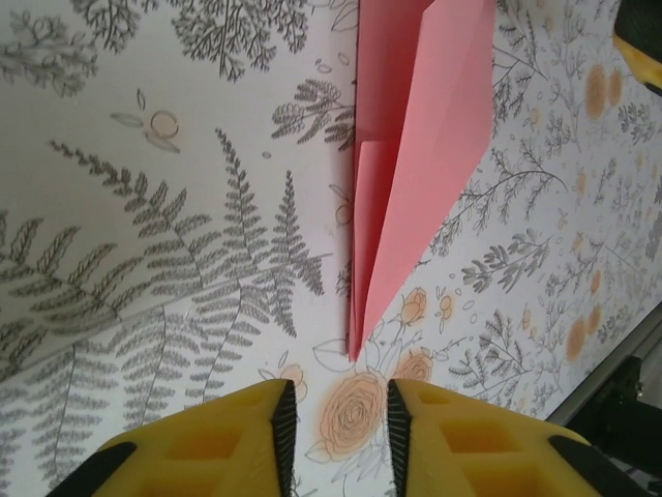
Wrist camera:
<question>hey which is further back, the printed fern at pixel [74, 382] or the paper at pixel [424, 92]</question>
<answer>the paper</answer>
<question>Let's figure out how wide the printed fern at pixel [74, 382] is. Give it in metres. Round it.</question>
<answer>approximately 0.02 m</answer>
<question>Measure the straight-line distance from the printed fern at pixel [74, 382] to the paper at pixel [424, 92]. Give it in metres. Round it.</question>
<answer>approximately 0.16 m</answer>
